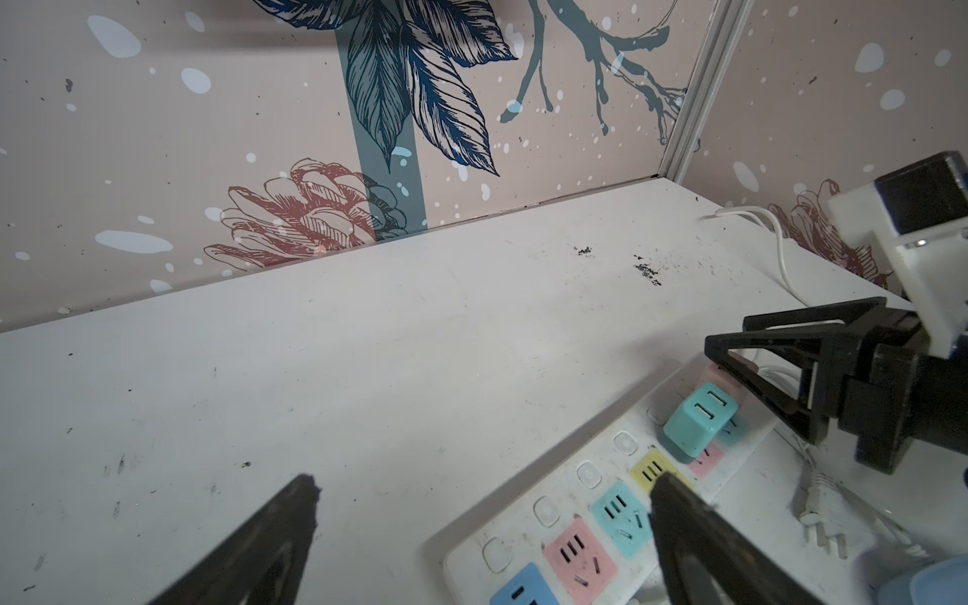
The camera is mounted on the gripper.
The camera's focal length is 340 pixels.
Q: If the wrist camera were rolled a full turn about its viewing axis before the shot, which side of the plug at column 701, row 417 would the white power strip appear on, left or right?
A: left
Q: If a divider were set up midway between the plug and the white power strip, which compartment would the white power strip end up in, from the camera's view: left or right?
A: left
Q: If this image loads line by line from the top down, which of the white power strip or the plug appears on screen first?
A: the plug
